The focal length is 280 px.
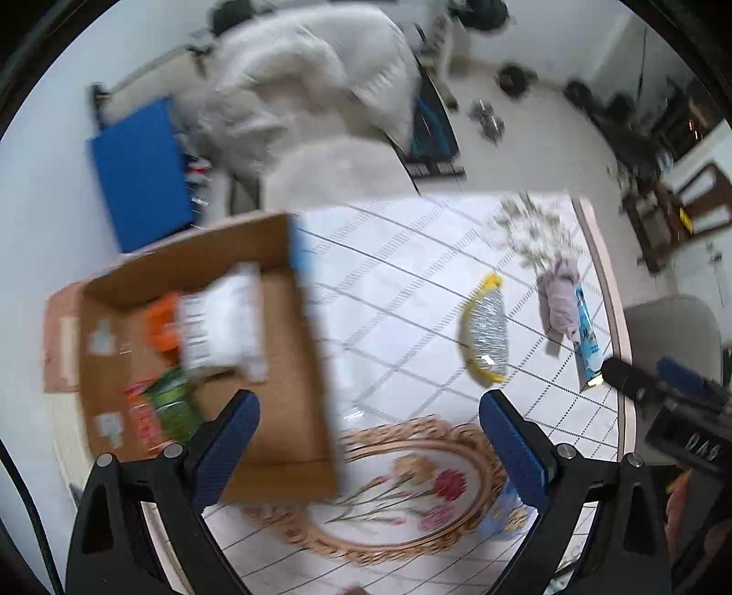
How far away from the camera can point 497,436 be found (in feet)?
0.30

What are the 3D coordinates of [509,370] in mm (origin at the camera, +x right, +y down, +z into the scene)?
(180, 77, 317)

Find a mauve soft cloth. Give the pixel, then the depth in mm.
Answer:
(558, 298), 299 mm

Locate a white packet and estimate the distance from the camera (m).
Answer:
[224, 316], 0.263 m

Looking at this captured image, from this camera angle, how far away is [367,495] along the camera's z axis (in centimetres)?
28.5

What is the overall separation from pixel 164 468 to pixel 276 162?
2.731ft

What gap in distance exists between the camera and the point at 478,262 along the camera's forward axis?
34.4 centimetres

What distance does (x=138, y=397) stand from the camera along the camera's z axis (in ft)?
0.85

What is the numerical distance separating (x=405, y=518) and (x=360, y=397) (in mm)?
173

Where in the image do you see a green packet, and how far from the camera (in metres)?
(172, 403), 0.246 metres

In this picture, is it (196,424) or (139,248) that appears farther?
(139,248)

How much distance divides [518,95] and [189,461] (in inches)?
89.60

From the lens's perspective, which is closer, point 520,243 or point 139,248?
point 520,243

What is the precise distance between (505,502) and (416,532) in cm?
11.9

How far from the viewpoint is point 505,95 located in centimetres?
138.4

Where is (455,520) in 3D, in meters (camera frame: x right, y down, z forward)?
(0.116, 0.274, 0.277)

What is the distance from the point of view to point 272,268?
32.5 centimetres

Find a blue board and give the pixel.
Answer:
(142, 174)

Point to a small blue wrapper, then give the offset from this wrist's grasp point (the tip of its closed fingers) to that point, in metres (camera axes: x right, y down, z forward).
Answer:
[500,518], offset (0.164, 0.221, 0.113)

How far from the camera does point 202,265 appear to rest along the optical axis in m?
0.28

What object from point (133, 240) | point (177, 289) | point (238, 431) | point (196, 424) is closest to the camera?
point (238, 431)

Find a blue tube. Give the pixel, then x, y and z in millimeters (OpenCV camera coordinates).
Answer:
(586, 333), at (303, 33, 301)

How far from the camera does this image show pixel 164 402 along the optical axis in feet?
0.80
